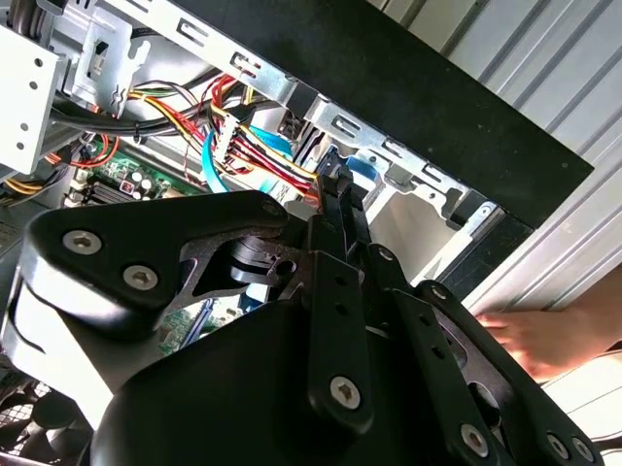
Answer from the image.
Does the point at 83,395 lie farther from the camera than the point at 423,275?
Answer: no
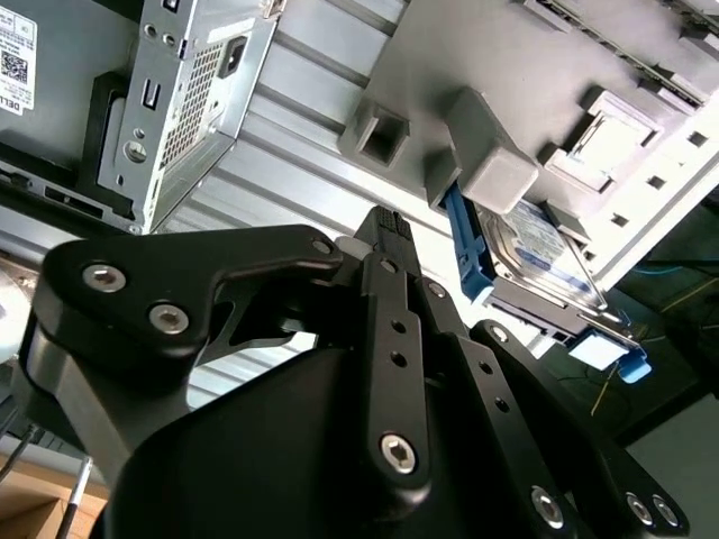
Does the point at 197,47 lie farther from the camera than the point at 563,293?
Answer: no
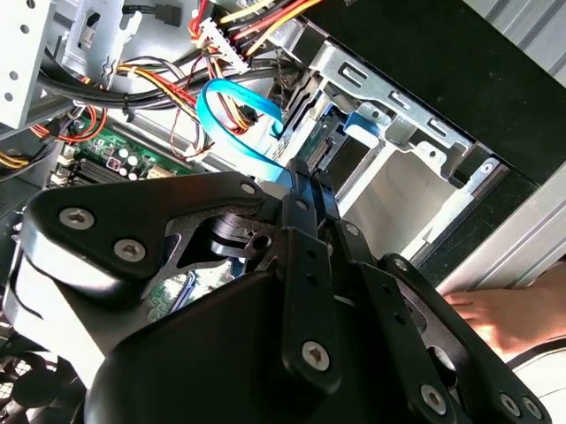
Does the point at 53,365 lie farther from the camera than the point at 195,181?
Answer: yes
